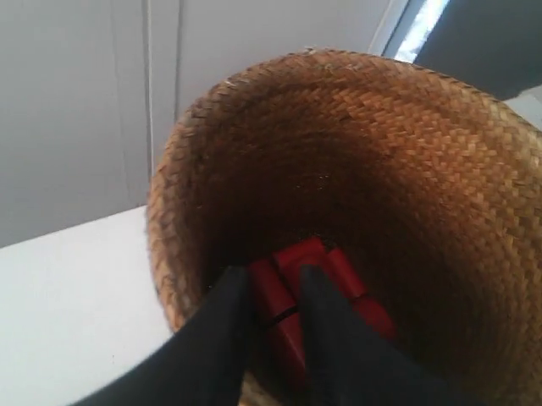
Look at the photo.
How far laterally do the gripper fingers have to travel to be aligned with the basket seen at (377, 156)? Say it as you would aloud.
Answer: Four inches to the right
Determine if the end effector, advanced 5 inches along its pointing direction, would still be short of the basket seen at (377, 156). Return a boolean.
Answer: True
